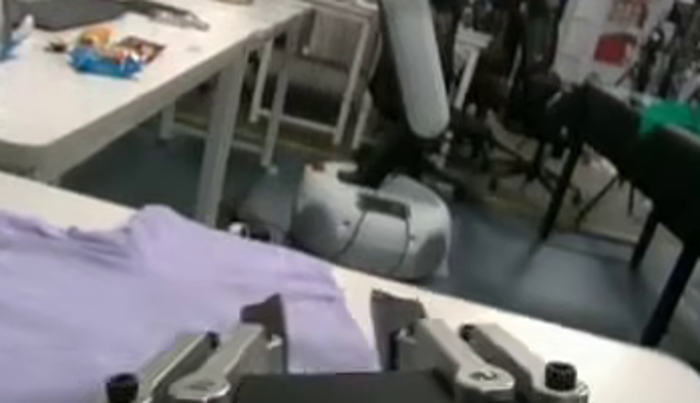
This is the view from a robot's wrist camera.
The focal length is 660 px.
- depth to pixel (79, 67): 3.0 feet.
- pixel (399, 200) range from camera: 7.7 feet.
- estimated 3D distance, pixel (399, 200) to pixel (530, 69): 5.2 feet.
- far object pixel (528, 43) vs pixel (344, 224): Pixel (528, 43).
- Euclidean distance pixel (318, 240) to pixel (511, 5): 6.9 feet.
